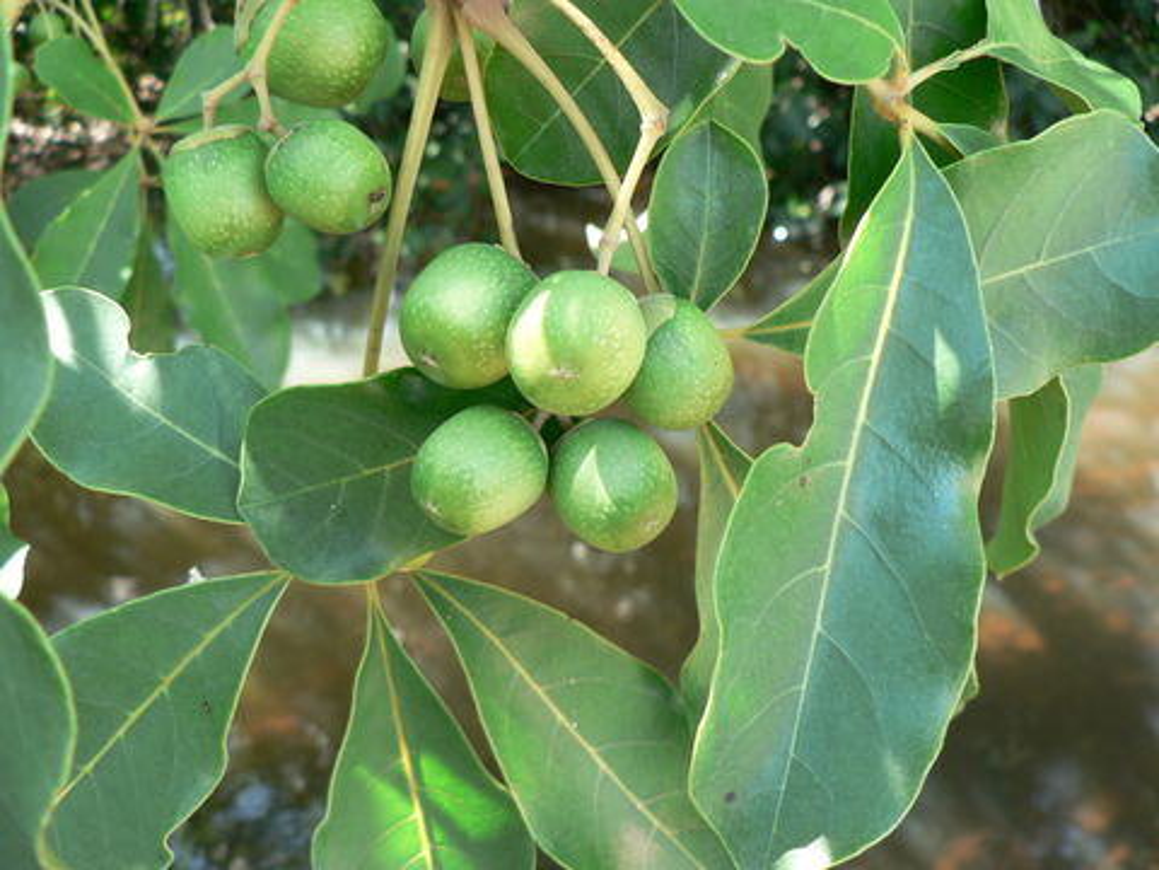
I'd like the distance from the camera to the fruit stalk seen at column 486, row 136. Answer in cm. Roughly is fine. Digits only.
33
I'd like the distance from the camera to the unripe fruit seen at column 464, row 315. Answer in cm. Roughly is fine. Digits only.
32
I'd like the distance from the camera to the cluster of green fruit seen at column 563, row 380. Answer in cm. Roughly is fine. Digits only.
31
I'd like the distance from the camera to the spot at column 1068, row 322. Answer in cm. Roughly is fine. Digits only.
34
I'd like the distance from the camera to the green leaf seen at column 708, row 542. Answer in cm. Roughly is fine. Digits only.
36
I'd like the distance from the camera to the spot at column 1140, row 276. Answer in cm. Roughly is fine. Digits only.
34
